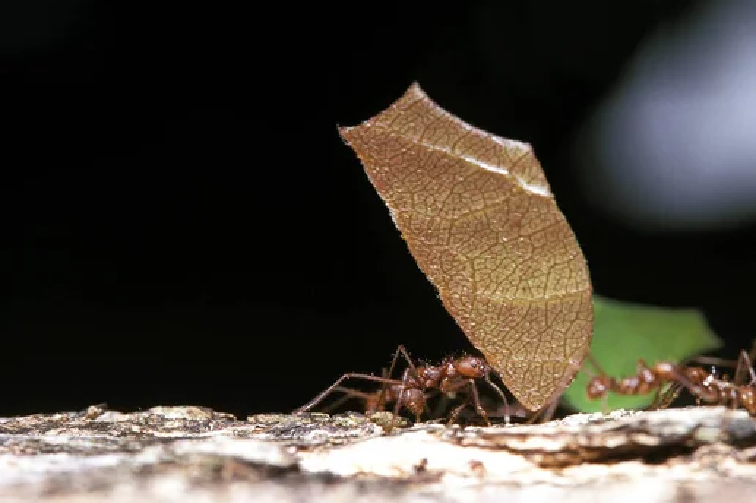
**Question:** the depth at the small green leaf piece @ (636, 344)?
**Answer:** approx. 87 millimetres

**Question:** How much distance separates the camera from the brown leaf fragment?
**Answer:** approx. 77 millimetres

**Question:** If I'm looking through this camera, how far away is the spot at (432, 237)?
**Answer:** approx. 77 millimetres

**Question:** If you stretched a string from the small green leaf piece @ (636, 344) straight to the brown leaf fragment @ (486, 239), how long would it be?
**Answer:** approx. 15 millimetres

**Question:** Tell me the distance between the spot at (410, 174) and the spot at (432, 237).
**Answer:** approx. 3 millimetres

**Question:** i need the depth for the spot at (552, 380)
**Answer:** approx. 79 millimetres

